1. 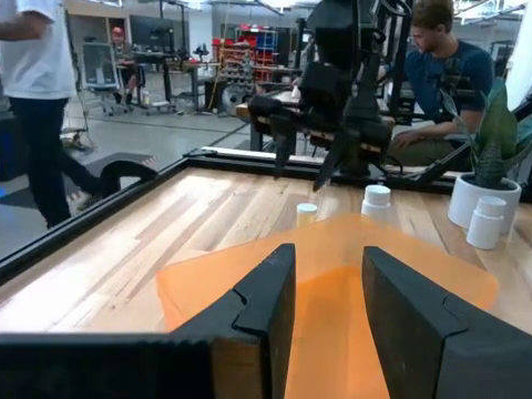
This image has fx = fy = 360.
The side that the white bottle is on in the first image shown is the right.
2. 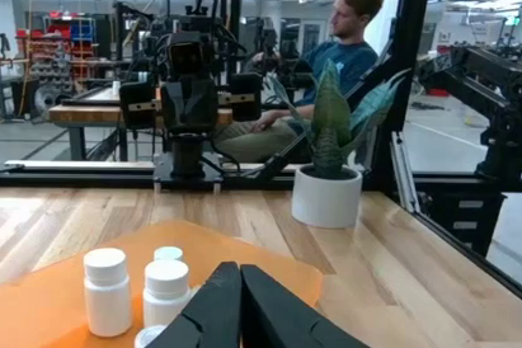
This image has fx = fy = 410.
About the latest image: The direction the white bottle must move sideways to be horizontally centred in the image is right.
